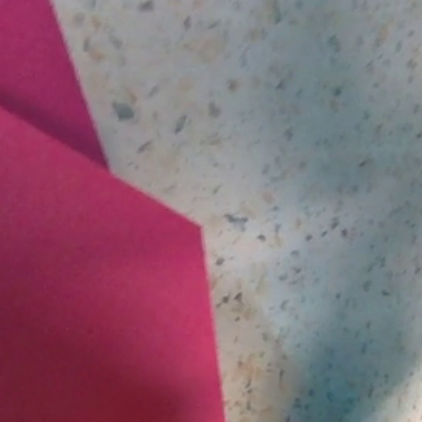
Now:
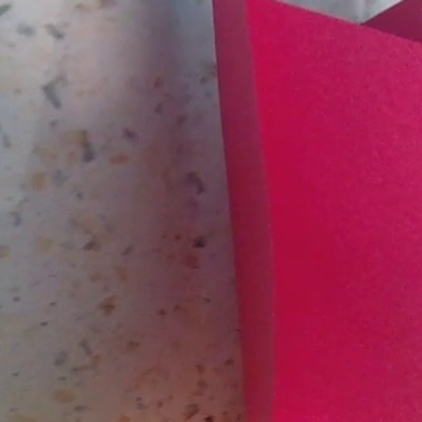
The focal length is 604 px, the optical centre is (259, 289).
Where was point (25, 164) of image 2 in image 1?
[246, 22]
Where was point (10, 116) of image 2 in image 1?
out of view
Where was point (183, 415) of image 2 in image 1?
[329, 225]
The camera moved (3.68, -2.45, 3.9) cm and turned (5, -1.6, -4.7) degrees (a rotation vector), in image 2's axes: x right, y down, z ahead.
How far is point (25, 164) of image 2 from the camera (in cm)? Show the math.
Match in image 1: (246, 22)
Lens distortion: small
Corrected for the turn = (246, 22) rotated by (-5, 1.6, 4.7) degrees = (282, 83)
Disparity in x = 282 − 25 = 257 px
Pixels from centre = 282 − 259 = 23 px
Depth = (focal length × move right − pixels from centre × move ahead) ÷ disparity = (604 × 3.68 − 23 × 3.9) ÷ 257 = (2222.72 − 89.7) ÷ 257 = 2133.02 ÷ 257 = 8.3 cm
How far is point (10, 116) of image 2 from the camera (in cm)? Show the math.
Match in image 1: out of view, so can't triangulate
Estimated depth ≈ 8.0 cm
